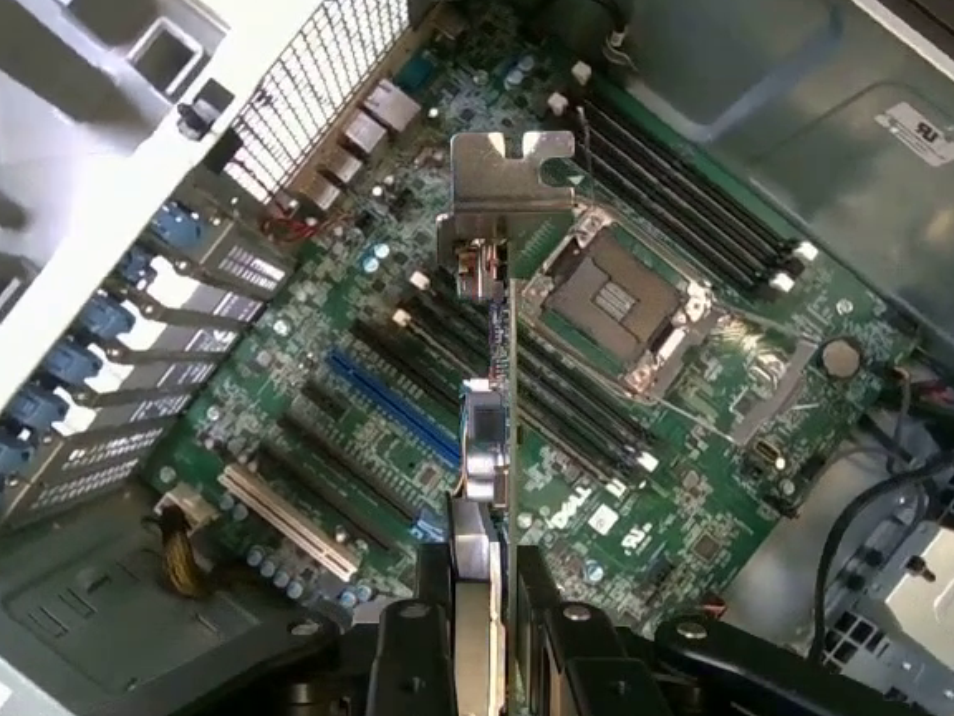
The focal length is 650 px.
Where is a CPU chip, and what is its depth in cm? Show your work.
Pixel: (615, 299)
Endpoints: (575, 268), (658, 334)
Size in the image = √((658 − 575)² + (334 − 268)²) = 106 px
True size ≈ 5.5 cm
Depth = focal length × true size ÷ size in the image = 650 × 5.5 ÷ 106 = 33.7 cm
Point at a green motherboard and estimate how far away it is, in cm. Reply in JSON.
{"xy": [335, 401], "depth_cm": 33.7}
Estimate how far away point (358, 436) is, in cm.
34.5
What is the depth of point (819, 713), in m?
0.081
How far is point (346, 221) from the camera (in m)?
0.343
